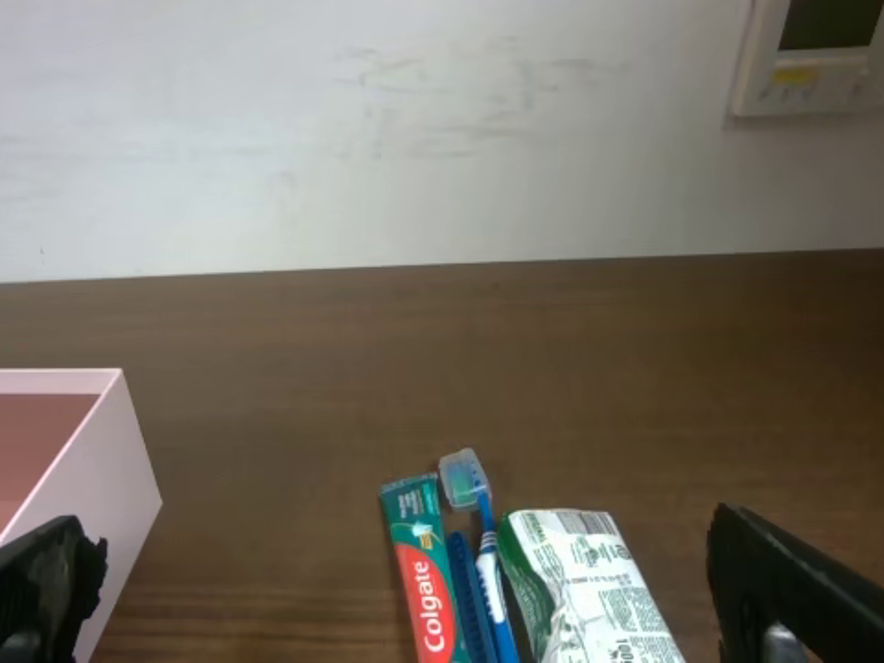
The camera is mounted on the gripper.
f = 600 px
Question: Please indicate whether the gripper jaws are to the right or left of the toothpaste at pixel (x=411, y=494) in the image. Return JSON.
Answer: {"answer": "left"}

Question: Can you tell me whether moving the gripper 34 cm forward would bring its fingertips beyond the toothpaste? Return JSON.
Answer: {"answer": true}

